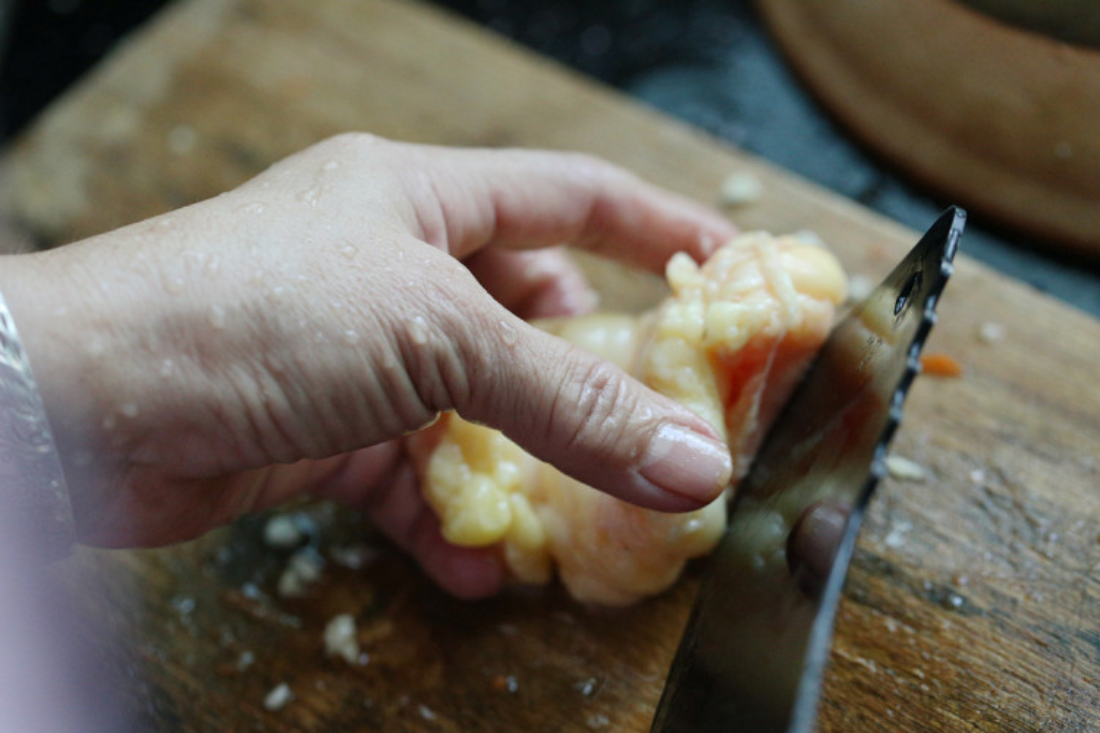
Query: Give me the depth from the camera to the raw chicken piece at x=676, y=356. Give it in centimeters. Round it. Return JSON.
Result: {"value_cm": 26}
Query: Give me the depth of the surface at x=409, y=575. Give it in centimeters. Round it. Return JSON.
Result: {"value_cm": 30}
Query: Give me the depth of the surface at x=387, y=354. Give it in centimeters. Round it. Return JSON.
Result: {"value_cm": 23}
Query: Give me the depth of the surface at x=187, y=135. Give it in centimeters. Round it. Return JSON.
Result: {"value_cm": 35}
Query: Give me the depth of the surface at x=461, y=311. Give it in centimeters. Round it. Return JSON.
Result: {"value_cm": 24}
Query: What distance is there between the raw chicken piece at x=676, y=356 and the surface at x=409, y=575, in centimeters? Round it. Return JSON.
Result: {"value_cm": 8}
